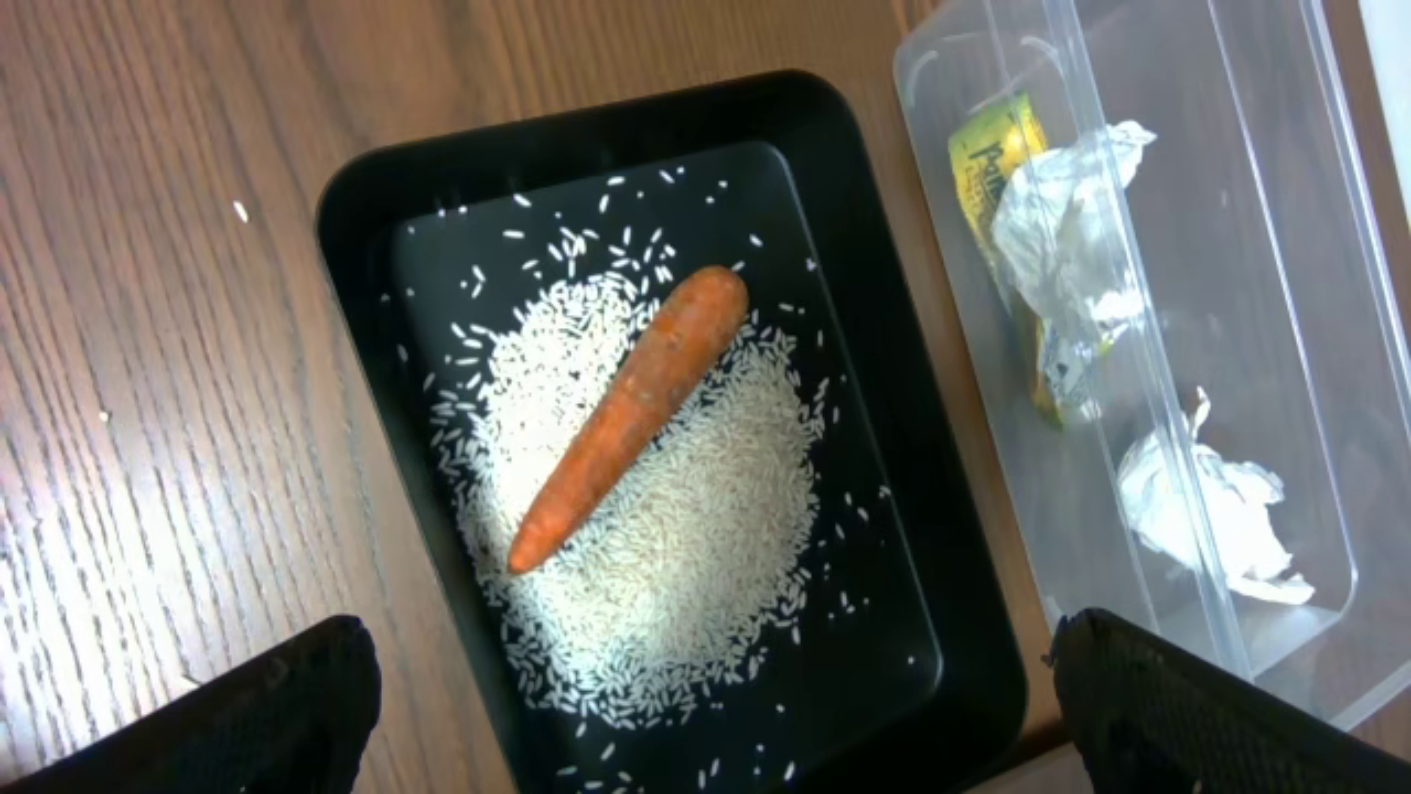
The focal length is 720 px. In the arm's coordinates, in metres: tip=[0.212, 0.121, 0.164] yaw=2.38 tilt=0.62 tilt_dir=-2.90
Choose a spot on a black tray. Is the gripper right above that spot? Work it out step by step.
Black tray: at (898, 682)
Going straight down, the gripper lands at: (538, 522)
Gap right in the image ≈ 0.153 m
Gap up in the image ≈ -0.074 m
Image right, in the arm's axes = (cos(yaw), sin(yaw)) = (cos(2.38), sin(2.38)) = (-0.724, 0.690)
Image up, in the arm's axes = (-sin(yaw), cos(yaw)) = (-0.690, -0.724)
Move = gap right × image right + gap up × image up = 0.153 × (-0.724, 0.690) + (-0.074) × (-0.690, -0.724) = (-0.060, 0.159) m
Target = tip + move = (0.212, 0.121) + (-0.060, 0.159) = (0.152, 0.280) m
Length of the move = √((-0.060)² + 0.159²) = 0.170 m
Lined up (within 0.02 m)? 0.170 ≥ 0.02, so no
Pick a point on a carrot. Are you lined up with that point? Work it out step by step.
Carrot: at (688, 334)
Going straight down, the gripper lands at: (538, 522)
Gap right in the image ≈ 0.048 m
Gap up in the image ≈ 0.065 m
Image right, in the arm's axes = (cos(yaw), sin(yaw)) = (cos(2.38), sin(2.38)) = (-0.724, 0.690)
Image up, in the arm's axes = (-sin(yaw), cos(yaw)) = (-0.690, -0.724)
Move = gap right × image right + gap up × image up = 0.048 × (-0.724, 0.690) + 0.065 × (-0.690, -0.724) = (-0.080, -0.014) m
Target = tip + move = (0.212, 0.121) + (-0.080, -0.014) = (0.132, 0.107) m
Length of the move = √((-0.080)² + (-0.014)²) = 0.081 m
Lined up (within 0.02 m)? 0.081 ≥ 0.02, so no
